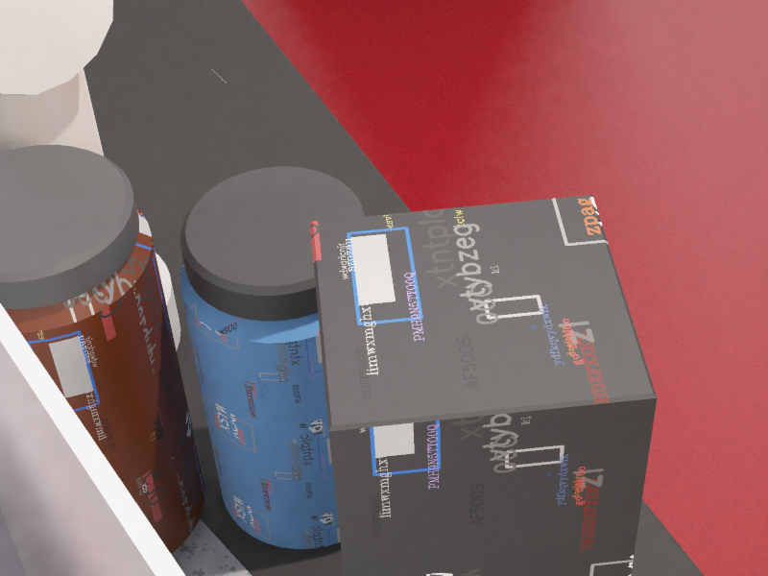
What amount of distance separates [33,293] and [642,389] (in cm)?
18.7

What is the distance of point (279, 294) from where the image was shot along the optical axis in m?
0.416

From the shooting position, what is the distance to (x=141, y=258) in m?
0.425

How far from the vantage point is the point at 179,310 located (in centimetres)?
60.2

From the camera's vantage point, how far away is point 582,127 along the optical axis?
1738 mm

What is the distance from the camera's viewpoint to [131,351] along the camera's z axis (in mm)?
431

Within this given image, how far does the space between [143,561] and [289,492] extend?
235 mm

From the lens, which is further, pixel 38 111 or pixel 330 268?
pixel 38 111

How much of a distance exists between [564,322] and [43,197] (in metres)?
0.180

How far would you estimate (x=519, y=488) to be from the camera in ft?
1.047

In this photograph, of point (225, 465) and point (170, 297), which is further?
point (170, 297)

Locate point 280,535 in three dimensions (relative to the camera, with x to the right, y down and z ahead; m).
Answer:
(-0.037, 0.089, 0.499)

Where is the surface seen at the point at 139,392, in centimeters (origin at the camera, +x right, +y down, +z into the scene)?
(-7.8, 3.3, 44.4)

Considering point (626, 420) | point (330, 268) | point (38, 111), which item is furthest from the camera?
point (38, 111)

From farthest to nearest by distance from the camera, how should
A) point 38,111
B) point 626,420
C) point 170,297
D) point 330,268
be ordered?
point 170,297 → point 38,111 → point 330,268 → point 626,420

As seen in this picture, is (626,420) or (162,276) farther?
(162,276)

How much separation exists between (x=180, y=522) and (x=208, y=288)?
0.372 feet

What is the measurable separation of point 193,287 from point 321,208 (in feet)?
0.156

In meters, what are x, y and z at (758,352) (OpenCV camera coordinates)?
(0.394, 0.068, 1.454)

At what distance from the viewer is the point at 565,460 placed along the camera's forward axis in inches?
12.35

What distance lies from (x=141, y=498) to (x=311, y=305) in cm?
10.3

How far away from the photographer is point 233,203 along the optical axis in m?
0.444

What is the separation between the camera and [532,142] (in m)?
1.720
